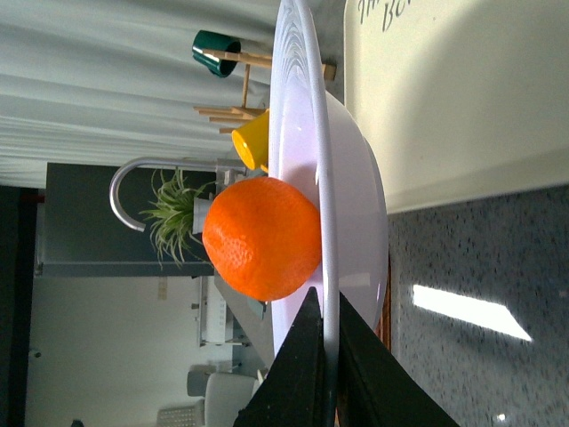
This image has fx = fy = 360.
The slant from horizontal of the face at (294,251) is 88°.
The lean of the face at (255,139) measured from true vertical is 6°.
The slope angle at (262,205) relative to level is 72°.
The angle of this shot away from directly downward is 75°.
